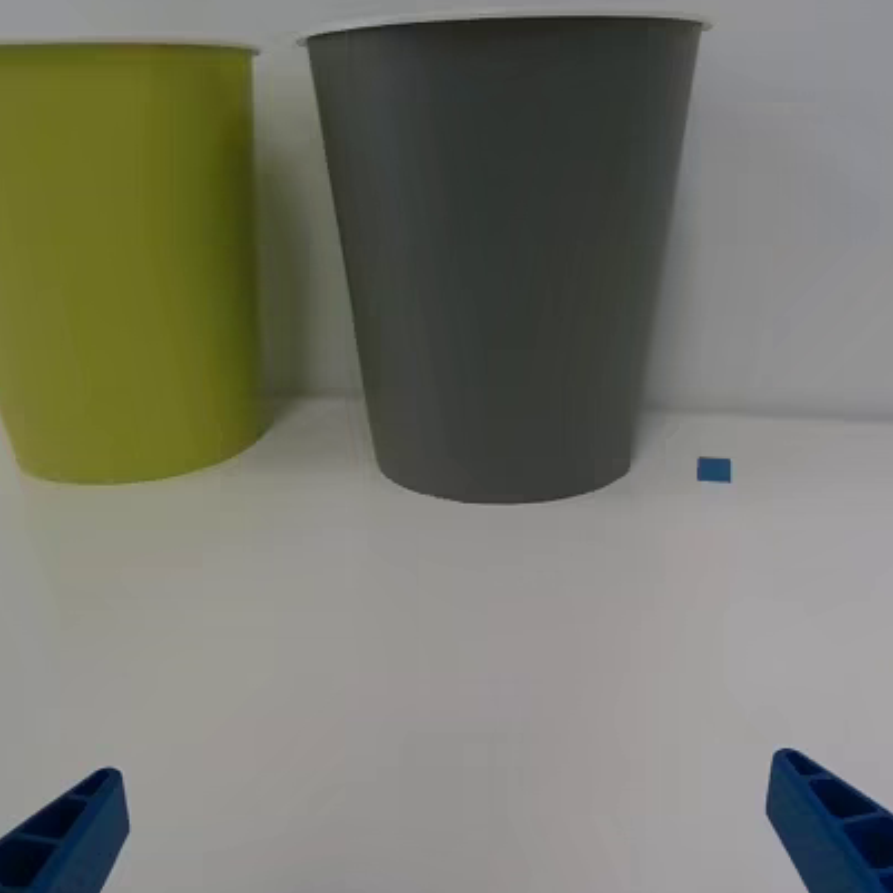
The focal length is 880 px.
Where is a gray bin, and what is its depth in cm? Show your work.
Position in the image: (506, 243)
Endpoints: (503, 19), (524, 502)
Size in the image = sqrt((524 - 503)^2 + (502 - 19)^2) = 483 px
Real size ≈ 22.4 cm
Depth = focal length * real size / size in the image = 880 * 22.4 / 483 = 40.8 cm
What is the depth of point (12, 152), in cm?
42.0
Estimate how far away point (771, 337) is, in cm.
56.6
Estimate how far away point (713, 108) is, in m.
0.515
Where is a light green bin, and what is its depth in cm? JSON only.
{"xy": [112, 252], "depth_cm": 45.1}
